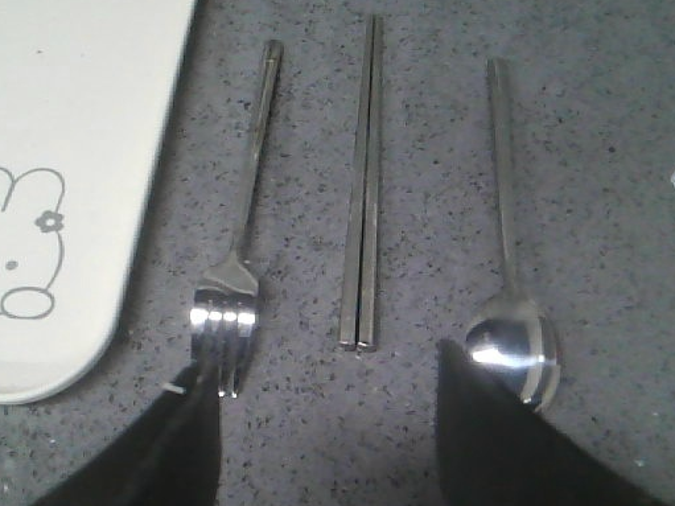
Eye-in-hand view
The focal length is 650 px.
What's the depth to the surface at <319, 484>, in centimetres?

23.0 centimetres

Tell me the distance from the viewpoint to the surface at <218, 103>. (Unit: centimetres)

31.3 centimetres

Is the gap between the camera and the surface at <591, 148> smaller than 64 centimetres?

Yes

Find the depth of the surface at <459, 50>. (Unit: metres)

0.336 metres

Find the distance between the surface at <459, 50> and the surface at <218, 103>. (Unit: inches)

5.0 inches

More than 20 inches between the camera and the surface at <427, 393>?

No

